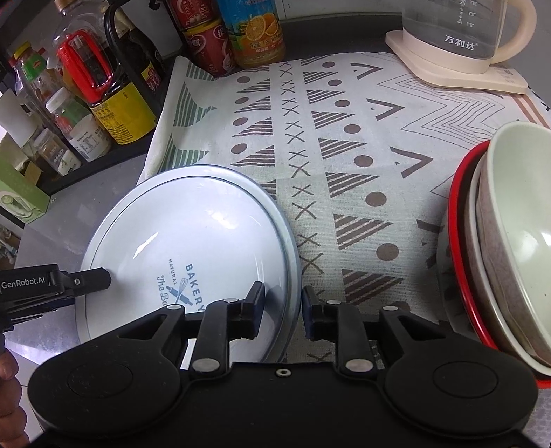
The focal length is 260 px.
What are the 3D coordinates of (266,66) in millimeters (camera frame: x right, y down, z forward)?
(-15, -230, 331)

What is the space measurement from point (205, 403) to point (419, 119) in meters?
0.304

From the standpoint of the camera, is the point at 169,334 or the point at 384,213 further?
the point at 384,213

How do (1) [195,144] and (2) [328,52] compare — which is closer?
(1) [195,144]

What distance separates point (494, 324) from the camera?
0.252ft

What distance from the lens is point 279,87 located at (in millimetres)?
310

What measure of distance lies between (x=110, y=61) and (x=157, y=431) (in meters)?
0.332

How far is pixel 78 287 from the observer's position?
5.98 inches

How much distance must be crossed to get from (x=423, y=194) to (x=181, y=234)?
0.204 m

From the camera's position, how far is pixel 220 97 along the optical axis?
32.6 centimetres

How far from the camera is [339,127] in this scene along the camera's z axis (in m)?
0.255

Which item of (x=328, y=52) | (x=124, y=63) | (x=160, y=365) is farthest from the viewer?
(x=328, y=52)

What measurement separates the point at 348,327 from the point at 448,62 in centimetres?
35.1

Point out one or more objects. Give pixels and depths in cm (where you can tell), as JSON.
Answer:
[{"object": "nested bowls", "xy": [514, 242]}, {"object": "patterned cloth", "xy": [346, 143], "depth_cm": 24.2}]

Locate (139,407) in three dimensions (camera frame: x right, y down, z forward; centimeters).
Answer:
(-2.8, 3.7, 3.7)

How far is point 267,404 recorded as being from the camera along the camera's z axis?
44mm

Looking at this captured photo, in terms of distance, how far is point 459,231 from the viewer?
106mm

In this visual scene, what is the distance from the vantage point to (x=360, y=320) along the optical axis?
0.079 m
